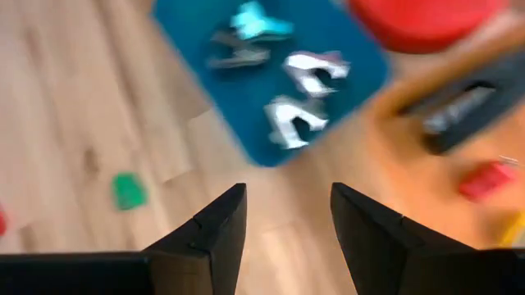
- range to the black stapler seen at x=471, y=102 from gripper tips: 0.192 m
